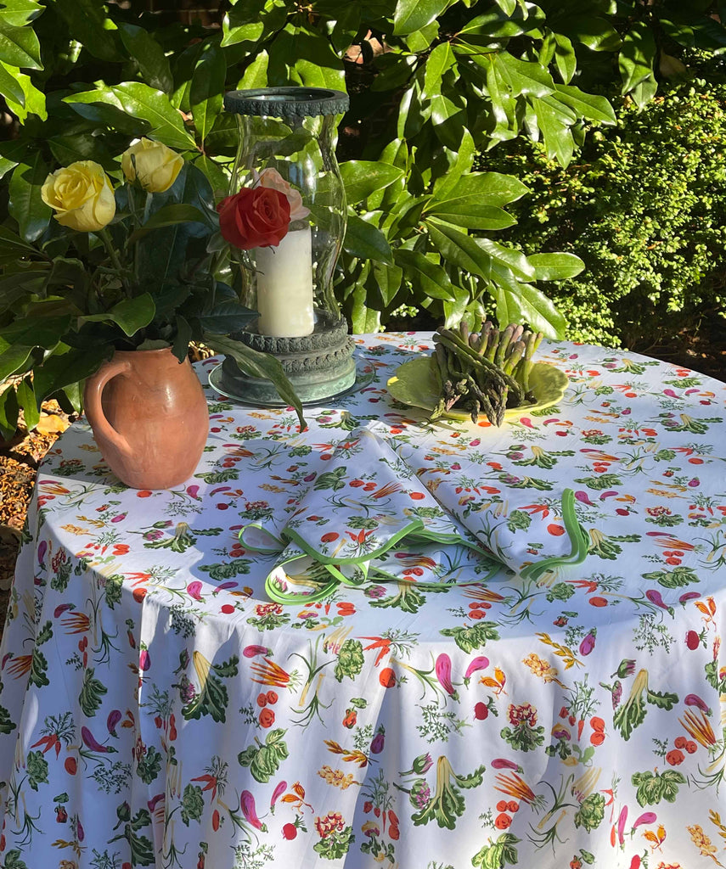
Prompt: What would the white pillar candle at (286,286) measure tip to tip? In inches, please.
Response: My estimate is 5.7 in.

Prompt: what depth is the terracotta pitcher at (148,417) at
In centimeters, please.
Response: Estimated at 178.9 cm.

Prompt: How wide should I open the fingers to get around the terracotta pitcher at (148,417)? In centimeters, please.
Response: Looks like 17.2 cm.

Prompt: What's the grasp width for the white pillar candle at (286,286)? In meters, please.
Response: 0.075 m or so.

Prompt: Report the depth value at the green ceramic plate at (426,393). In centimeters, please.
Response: Looks like 207.4 cm.

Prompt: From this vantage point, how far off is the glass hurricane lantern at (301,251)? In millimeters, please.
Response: I'd estimate 2018 mm.

